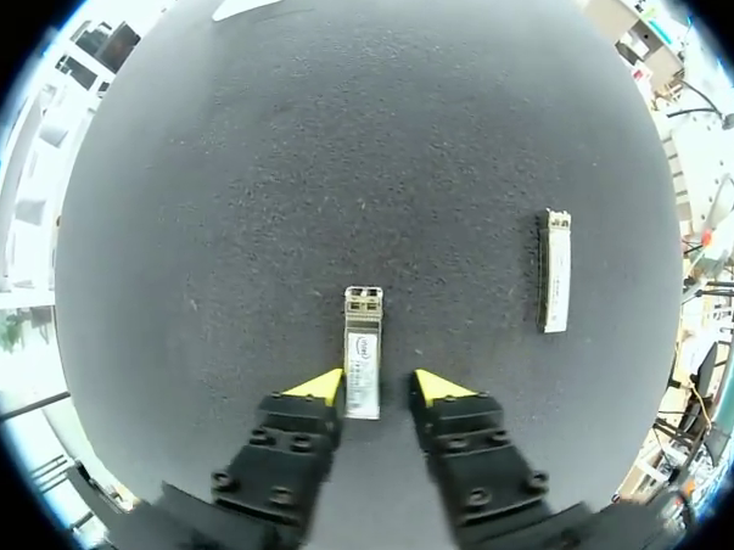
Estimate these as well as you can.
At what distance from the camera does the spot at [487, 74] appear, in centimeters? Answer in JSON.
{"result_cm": 9.9}
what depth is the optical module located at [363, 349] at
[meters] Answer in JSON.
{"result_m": 0.095}
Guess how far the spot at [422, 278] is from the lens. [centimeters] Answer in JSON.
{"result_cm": 9.7}
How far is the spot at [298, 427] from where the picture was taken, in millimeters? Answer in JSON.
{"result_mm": 69}
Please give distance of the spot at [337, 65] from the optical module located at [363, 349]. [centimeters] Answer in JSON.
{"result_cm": 14.4}
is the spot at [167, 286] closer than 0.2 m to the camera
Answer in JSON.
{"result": true}
